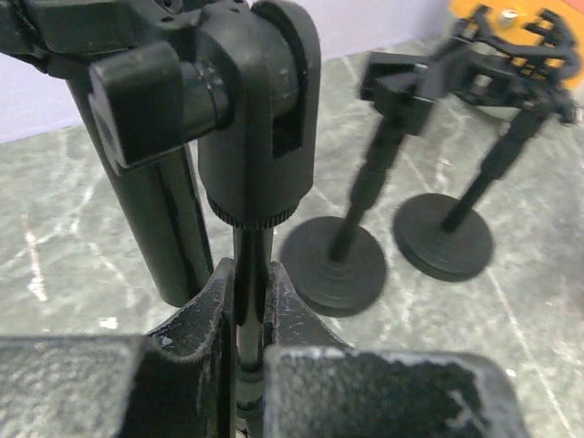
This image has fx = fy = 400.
Q1. How far does the camera sit from the spot at (x=546, y=148)? (in cm)
A1. 56.9 cm.

Q2. Estimate how far from the lens the spot at (x=352, y=275) is. (in cm)
A2. 38.1 cm.

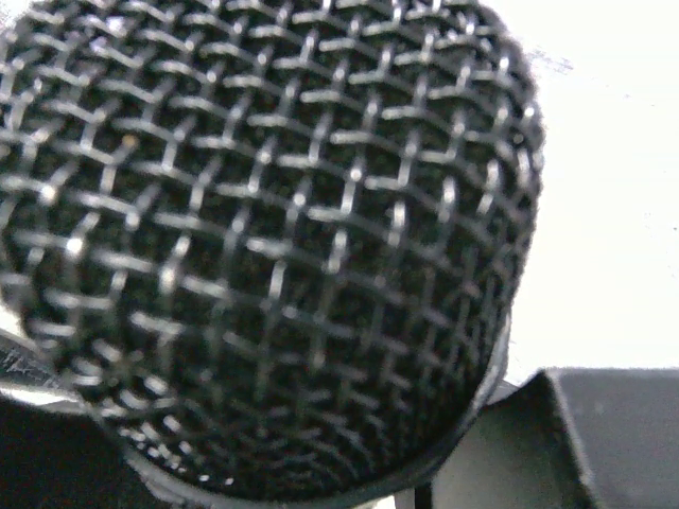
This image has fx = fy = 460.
Q3. How far does the camera sit from the spot at (x=645, y=309)? (in cm)
A3. 39.1 cm.

Q4. Estimate how far from the lens the spot at (x=30, y=369) is. (in cm)
A4. 13.7 cm.

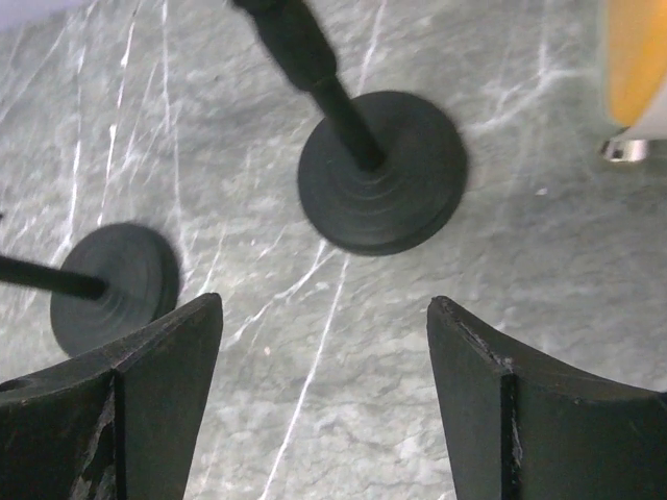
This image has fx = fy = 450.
Q5. How far does the camera sit from the spot at (x=377, y=131)? (in cm)
A5. 28.1 cm.

Q6. Estimate how far from the lens the spot at (x=231, y=167) is. (in cm)
A6. 34.0 cm.

